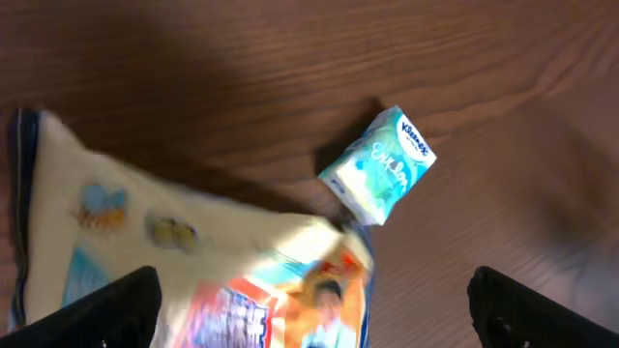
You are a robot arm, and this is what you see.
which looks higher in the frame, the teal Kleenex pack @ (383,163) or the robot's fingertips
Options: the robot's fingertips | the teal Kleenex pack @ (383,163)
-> the teal Kleenex pack @ (383,163)
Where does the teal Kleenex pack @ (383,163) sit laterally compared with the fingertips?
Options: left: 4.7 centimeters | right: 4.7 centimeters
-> right: 4.7 centimeters
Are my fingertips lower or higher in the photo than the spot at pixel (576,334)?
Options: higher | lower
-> higher
